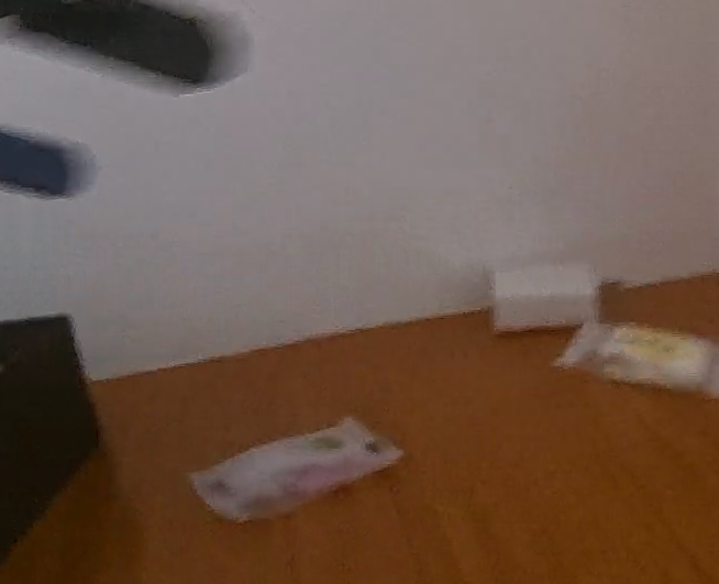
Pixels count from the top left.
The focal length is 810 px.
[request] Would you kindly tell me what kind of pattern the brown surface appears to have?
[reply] A faint wood grain
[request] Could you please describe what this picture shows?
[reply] A blurry view of a brown wooden-looking surface against a pale wall, with two small wrapped packets, a white block-like object and a dark box on it, and dark gripper-like shapes at the upper left.
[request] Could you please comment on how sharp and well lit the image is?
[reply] Blurry and rather dim
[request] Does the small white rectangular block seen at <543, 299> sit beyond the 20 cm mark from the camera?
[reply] Yes.
